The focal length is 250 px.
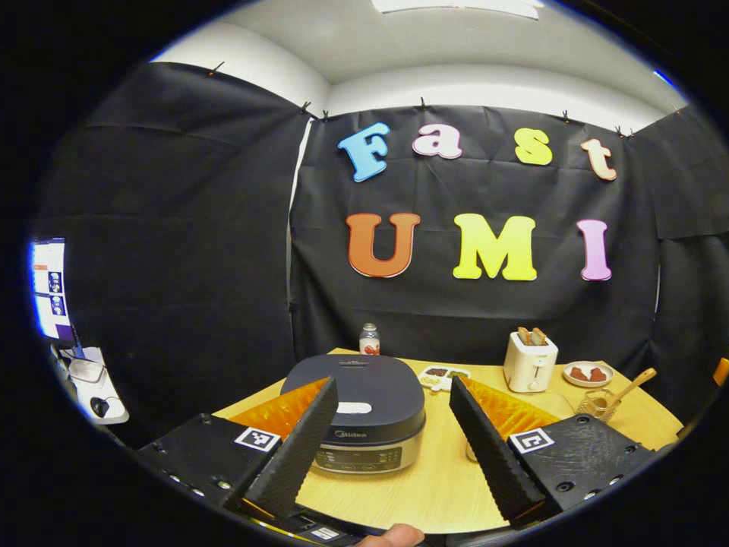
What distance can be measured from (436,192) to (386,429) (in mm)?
910

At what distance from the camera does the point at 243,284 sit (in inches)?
35.91

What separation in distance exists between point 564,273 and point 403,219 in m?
0.679

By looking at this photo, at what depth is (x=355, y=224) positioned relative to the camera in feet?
3.231

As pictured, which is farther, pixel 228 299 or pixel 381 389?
pixel 228 299

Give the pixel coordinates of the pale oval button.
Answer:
(355, 407)

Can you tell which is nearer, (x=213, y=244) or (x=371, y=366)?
(x=371, y=366)

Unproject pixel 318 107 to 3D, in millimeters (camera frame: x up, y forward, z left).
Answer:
(1084, 1084, 322)

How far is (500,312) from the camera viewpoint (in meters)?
0.777

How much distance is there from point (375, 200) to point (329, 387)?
3.071 feet

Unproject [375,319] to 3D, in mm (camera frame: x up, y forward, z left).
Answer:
(-204, 934, -40)

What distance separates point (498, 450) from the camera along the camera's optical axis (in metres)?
0.057

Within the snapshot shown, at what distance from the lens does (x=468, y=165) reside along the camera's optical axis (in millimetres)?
836

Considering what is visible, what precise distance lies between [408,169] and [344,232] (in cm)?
40.9

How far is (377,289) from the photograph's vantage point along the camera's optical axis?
93.8 cm

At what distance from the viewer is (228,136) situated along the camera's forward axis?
737mm

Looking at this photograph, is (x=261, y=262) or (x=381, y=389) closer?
(x=381, y=389)

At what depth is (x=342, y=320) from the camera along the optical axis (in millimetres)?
980
